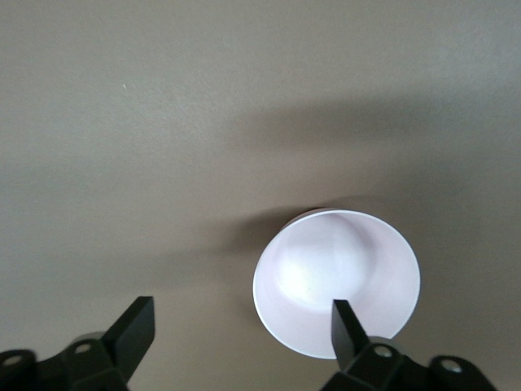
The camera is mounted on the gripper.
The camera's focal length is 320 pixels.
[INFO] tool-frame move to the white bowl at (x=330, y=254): Right 6.6cm, up 0.7cm and forward 9.9cm
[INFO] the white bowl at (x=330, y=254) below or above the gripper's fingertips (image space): Above
